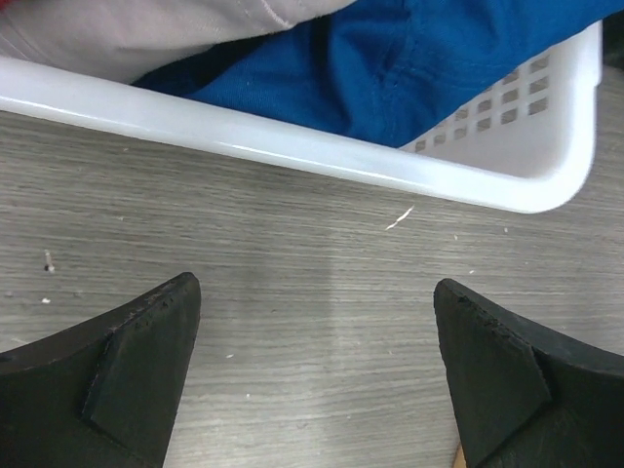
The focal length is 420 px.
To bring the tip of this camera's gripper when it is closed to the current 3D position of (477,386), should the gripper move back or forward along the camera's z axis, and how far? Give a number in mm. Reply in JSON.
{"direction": "back", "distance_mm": 42}

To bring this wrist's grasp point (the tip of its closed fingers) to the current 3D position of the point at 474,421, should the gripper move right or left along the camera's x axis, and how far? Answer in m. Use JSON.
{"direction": "right", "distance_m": 0.042}

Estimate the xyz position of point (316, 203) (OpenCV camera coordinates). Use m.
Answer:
(0.003, -0.017, 0.241)

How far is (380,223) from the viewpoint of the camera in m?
0.253

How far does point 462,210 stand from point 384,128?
0.144 metres

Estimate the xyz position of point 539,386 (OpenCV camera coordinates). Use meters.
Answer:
(0.042, 0.028, 0.077)

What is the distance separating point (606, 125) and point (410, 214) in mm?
208

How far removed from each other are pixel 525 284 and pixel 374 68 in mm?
211

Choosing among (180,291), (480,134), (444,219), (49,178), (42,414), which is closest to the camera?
(42,414)

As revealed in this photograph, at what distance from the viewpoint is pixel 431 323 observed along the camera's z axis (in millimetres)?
256

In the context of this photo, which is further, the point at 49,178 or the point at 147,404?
the point at 49,178

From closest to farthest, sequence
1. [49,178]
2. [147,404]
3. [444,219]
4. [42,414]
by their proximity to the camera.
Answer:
[42,414]
[147,404]
[49,178]
[444,219]

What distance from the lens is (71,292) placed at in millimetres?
194

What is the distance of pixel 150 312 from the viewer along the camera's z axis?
108 millimetres

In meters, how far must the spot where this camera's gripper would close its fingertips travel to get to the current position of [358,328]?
0.100

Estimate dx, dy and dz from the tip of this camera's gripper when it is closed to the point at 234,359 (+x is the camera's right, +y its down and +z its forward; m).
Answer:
(-0.040, 0.045, 0.065)

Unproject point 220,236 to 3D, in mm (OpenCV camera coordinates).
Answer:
(-47, 1, 220)

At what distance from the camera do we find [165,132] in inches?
4.71

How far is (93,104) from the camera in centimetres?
11.3

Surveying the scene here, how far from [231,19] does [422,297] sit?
192mm

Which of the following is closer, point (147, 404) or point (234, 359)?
point (147, 404)

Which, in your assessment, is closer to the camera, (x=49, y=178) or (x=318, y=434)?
(x=49, y=178)

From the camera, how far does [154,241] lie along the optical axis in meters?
0.209

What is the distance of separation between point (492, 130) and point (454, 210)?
74mm

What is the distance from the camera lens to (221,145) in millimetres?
125

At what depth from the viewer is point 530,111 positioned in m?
0.188

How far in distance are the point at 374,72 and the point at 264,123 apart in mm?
43
